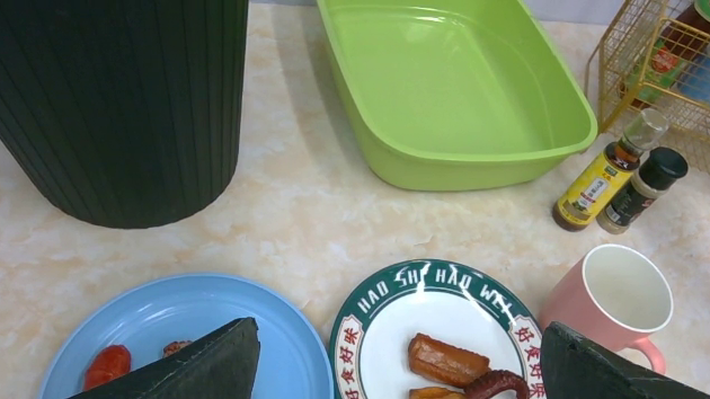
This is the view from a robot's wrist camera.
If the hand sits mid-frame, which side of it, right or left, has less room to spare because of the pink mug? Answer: right
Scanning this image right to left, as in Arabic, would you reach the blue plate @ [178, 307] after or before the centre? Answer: after
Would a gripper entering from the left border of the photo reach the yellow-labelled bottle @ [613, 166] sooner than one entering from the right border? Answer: no
